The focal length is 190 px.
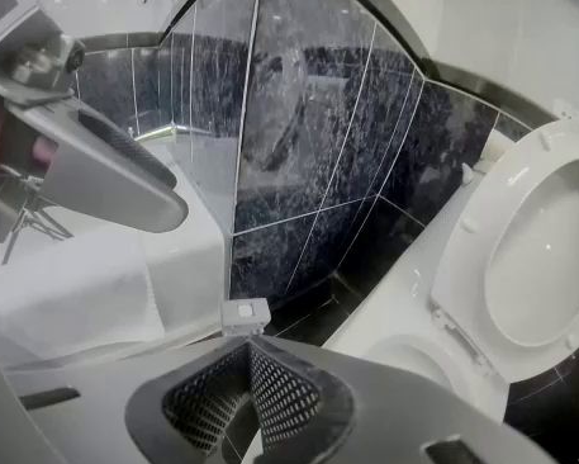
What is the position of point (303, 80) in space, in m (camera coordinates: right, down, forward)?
(0.029, -0.218, 0.240)

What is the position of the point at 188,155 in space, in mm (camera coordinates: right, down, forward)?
(-226, -180, 381)

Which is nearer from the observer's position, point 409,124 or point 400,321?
point 400,321

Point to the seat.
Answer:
(545, 250)

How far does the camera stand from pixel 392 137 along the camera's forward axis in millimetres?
529

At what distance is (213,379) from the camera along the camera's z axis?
2.71 inches

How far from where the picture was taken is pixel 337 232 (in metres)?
0.637

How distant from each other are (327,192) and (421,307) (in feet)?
1.041

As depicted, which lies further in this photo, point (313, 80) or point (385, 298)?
point (385, 298)

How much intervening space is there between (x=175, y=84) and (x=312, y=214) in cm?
45.5

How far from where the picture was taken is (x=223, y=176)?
28.1 centimetres

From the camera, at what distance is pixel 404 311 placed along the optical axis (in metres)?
0.339

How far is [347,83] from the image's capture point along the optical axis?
29.7cm

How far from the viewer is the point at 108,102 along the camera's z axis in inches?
14.18

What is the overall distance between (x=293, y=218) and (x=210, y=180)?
0.193 metres

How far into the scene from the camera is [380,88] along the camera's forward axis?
0.369 meters

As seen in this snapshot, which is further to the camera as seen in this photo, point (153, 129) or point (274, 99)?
point (153, 129)

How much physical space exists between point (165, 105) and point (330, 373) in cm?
68.8
